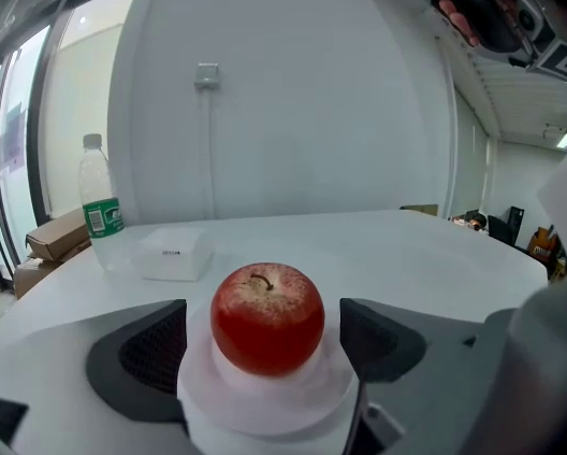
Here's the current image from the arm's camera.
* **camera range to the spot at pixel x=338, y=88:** 557 millimeters
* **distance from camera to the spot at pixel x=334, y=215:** 556 millimeters
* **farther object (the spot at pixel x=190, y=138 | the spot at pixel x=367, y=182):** the spot at pixel x=367, y=182
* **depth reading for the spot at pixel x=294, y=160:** 600 millimeters
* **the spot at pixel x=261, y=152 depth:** 552 millimeters
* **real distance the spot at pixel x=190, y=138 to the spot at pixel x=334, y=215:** 566 millimeters
